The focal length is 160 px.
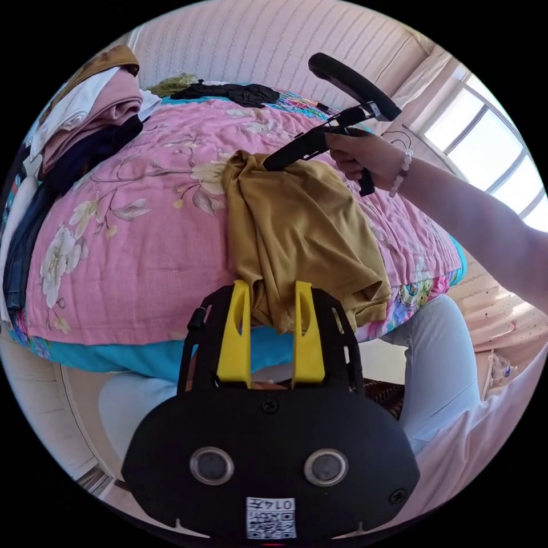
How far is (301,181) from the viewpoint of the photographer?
0.192 m

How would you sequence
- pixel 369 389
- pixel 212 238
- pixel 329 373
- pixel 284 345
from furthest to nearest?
pixel 369 389, pixel 284 345, pixel 212 238, pixel 329 373

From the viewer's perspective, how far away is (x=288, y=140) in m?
0.318

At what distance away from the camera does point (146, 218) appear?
0.488 ft

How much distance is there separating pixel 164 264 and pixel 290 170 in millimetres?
197

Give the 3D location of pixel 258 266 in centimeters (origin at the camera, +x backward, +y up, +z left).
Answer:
(-14.8, 1.2, 1.6)

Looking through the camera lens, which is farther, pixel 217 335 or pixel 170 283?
pixel 170 283

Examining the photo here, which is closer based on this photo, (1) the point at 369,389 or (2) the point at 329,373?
(2) the point at 329,373

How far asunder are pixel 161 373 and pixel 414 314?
0.522m

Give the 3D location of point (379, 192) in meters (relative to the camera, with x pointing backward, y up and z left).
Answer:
(-0.326, 0.225, -0.265)

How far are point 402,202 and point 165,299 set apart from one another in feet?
1.974

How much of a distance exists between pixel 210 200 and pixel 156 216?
0.072 m

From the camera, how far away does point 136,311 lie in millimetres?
124

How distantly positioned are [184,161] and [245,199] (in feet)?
0.456

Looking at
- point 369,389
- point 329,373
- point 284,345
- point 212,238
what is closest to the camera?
point 329,373

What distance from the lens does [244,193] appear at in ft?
0.597

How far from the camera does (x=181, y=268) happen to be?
0.148m

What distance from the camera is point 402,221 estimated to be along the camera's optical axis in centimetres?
31.6

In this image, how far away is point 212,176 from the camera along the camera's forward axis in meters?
0.192

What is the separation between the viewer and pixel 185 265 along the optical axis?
15.0 cm

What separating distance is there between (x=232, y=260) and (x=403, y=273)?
1.000 feet

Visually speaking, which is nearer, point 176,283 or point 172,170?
point 176,283

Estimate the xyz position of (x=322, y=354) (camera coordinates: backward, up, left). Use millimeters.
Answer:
(-69, -35, -22)
